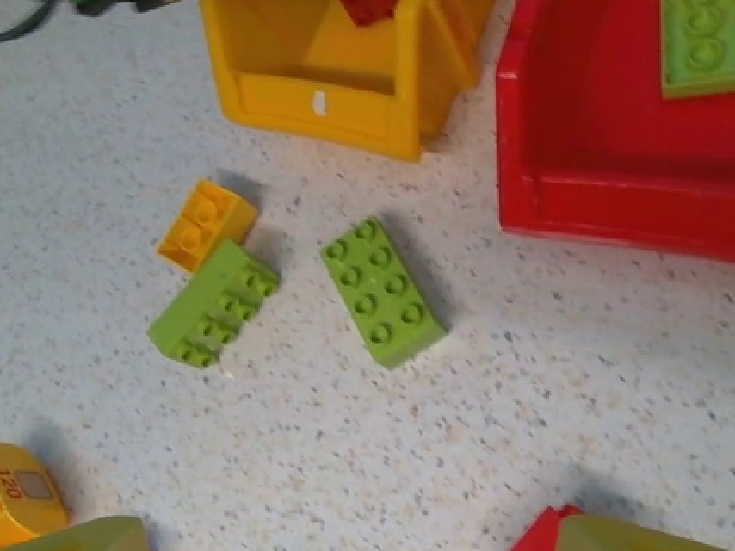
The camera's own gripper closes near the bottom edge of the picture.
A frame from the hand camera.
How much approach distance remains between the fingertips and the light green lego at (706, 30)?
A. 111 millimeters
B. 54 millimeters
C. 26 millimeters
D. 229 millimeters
D
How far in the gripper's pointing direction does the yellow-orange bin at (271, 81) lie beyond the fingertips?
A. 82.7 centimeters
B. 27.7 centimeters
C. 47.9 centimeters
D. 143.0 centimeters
B
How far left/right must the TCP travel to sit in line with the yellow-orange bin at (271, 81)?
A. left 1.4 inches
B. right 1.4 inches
A
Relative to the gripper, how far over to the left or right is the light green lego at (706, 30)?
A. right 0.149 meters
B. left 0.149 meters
A
